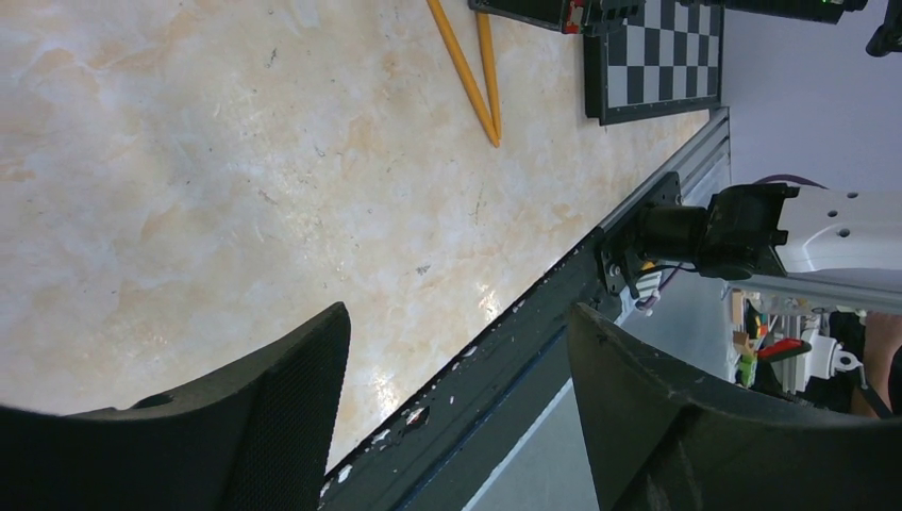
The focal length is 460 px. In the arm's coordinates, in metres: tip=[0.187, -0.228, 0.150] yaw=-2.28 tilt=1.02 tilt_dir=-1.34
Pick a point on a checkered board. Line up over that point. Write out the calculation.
Checkered board: pixel (652, 63)
Where the gripper would land: (282, 270)
Offset right in the picture ≈ 0.381 m
Offset up in the picture ≈ 0.179 m
Picture right, in the arm's axes = (cos(yaw), sin(yaw)) = (cos(-2.28), sin(-2.28)) = (-0.651, -0.759)
Picture up, in the arm's axes = (-sin(yaw), cos(yaw)) = (0.759, -0.651)
Move = offset right · picture right + offset up · picture up = 0.381 · (-0.651, -0.759) + 0.179 · (0.759, -0.651) = (-0.112, -0.406) m
New position = tip + move = (0.187, -0.228) + (-0.112, -0.406) = (0.075, -0.634) m
Distance to move = √((-0.112)² + (-0.406)²) = 0.421 m
Lined up before moving (within 0.02 m)? 0.421 ≥ 0.02, so no
